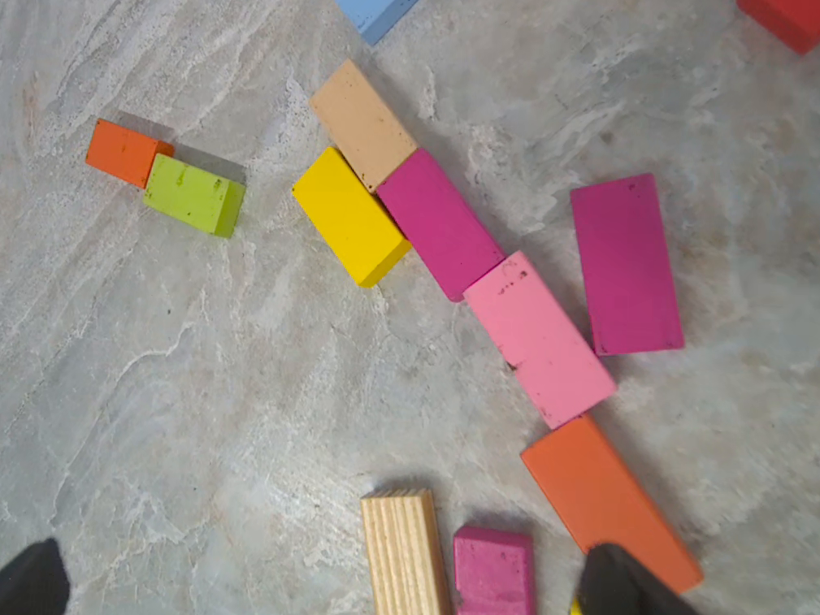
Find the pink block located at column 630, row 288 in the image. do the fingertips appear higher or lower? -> lower
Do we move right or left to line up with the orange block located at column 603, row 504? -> right
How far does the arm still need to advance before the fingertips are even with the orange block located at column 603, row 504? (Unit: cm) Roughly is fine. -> 8 centimetres
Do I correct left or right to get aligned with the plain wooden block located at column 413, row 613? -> right
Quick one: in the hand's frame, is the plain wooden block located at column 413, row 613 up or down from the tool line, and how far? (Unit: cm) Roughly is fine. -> down: 14 centimetres
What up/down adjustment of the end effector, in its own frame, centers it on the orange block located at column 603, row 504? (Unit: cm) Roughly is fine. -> down: 7 centimetres
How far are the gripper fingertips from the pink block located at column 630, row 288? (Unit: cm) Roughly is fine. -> 16 centimetres
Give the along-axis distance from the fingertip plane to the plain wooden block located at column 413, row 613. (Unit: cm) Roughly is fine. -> 8 centimetres
